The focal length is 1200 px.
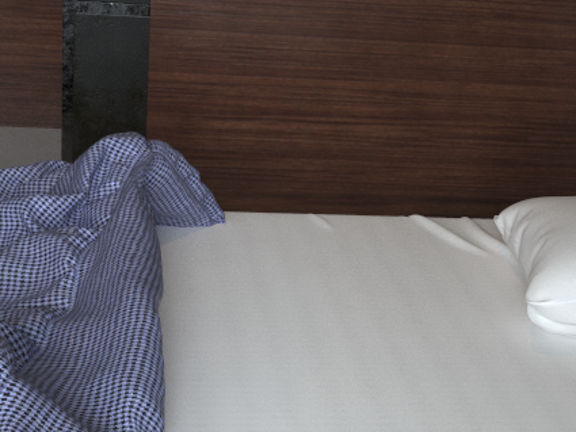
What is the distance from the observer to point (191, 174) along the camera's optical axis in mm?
2629

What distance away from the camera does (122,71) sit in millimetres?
3830

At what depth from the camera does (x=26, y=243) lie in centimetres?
211

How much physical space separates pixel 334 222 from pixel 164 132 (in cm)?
119

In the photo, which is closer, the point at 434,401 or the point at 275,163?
the point at 434,401

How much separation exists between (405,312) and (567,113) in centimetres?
188

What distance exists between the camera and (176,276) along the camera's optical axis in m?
2.38

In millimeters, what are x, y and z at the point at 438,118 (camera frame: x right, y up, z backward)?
(493, 319, -3903)

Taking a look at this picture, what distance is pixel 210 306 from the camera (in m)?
2.25

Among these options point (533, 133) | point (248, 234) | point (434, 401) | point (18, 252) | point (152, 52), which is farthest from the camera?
point (533, 133)

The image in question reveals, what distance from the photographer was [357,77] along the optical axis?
3.83 meters

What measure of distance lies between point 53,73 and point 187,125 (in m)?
1.33

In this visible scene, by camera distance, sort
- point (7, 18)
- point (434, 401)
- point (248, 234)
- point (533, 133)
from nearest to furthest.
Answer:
point (434, 401) < point (248, 234) < point (533, 133) < point (7, 18)

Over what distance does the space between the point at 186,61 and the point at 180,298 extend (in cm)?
160

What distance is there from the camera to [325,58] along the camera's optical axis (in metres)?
3.80

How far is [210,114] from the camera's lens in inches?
150

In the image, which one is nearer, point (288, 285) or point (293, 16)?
point (288, 285)

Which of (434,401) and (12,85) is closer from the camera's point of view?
(434,401)

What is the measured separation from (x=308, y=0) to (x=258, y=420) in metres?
2.12

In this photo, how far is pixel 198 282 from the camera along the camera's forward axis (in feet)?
7.77

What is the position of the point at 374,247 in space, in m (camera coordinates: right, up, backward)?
(0.19, -0.07, -2.63)

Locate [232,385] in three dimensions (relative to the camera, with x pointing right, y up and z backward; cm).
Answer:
(-9, -28, -196)

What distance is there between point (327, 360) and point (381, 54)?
1919 mm
